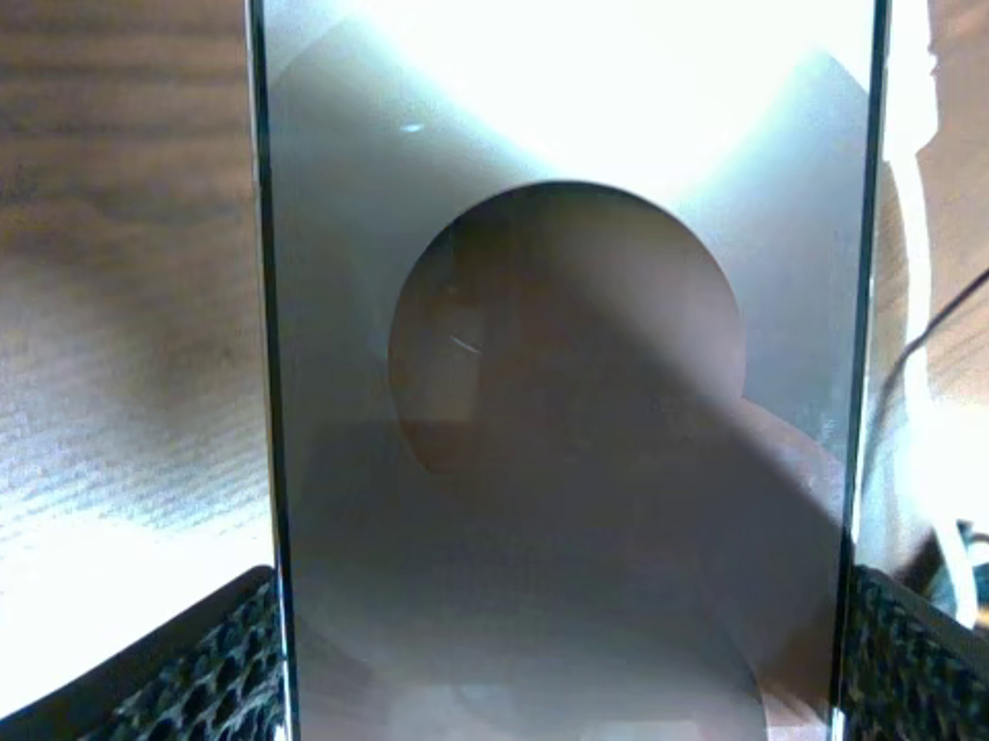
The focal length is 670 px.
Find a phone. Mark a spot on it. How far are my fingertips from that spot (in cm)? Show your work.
Where the fingertips would meet: at (562, 607), depth ≈ 9.5 cm
Phone: at (567, 175), depth ≈ 8.2 cm
Ahead = object depth − fingertip depth = 8.2 − 9.5 = -1.3 cm
Right of the fingertips ≈ 0.1 cm
Down from the fingertips ≈ -5.8 cm
Distance = √(ahead² + right² + down²) = √((-1.3)² + 0.1² + (-5.8)²) = 5.9 cm
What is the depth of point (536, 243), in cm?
8.4
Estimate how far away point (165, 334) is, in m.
0.17
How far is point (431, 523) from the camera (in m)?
0.09
